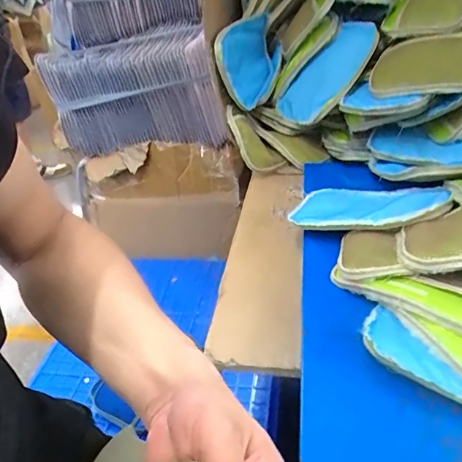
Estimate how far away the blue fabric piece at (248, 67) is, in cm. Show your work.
Endpoints: (233, 22), (266, 101)
Real span: about 15.1 cm
Span in the image = sqrt((266 - 233)^2 + (101 - 22)^2) = 86 px
Focal length: about 460 px
Distance = focal length * real span / span in the image = 460 * 15.1 / 86 = 80.8 cm
